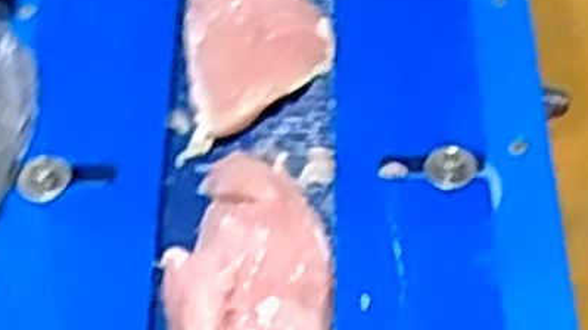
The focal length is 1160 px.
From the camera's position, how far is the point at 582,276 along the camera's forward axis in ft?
5.358

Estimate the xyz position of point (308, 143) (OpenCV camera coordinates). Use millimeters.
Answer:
(9, -13, 705)

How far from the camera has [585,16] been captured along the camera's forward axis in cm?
182.3

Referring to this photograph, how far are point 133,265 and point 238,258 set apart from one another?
0.065m

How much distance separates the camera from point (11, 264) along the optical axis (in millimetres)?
645

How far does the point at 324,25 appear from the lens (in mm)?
748

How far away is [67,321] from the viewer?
62.0cm

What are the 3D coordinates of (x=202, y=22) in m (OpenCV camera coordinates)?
(-0.058, -0.091, 0.749)

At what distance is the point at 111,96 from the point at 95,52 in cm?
3.5

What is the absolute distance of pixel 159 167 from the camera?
2.296ft

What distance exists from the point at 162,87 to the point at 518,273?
252 millimetres

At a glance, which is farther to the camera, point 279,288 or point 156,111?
point 156,111

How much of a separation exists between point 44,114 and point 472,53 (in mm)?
268

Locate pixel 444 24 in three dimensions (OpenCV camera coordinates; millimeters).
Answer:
(97, -91, 744)

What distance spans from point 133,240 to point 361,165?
140mm

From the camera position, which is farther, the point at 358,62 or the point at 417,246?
the point at 358,62

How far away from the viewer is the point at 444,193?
653 millimetres

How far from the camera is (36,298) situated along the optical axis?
0.630 metres

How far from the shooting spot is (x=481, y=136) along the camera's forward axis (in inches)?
27.43
